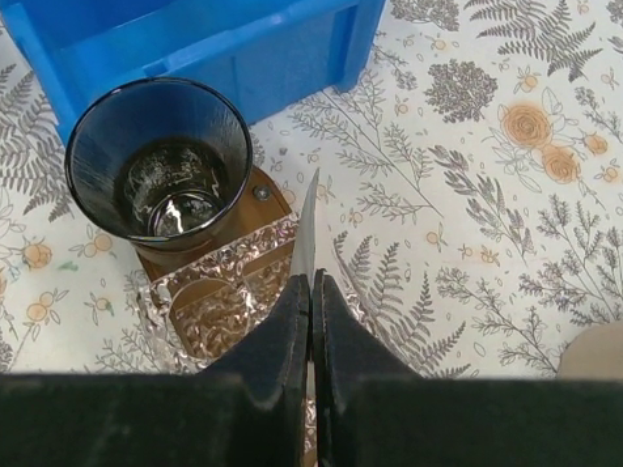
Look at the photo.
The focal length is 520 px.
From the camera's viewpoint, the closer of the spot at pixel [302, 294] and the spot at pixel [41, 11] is the spot at pixel [302, 294].
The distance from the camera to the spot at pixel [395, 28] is 427mm.
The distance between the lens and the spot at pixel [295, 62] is 342mm.
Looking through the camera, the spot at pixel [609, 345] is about 304mm away.
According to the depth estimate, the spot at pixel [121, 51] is 401mm from the camera.
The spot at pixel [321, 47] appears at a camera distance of 342mm.
